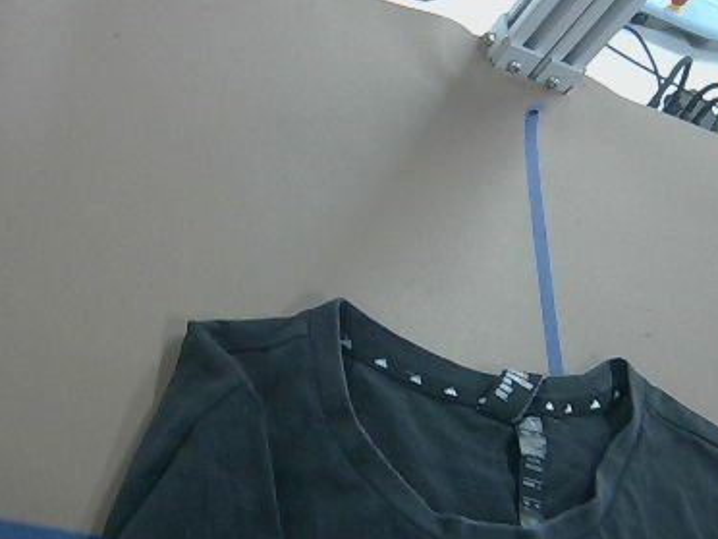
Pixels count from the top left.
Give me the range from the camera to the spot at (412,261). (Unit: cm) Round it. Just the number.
52
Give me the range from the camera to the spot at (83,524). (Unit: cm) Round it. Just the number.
36
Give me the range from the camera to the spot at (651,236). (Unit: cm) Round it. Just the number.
62
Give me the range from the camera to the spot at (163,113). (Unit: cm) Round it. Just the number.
49
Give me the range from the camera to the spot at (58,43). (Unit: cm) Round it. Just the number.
49
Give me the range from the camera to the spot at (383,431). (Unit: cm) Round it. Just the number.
44
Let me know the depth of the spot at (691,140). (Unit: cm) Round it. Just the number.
71
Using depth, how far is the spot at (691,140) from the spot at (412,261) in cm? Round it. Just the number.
31
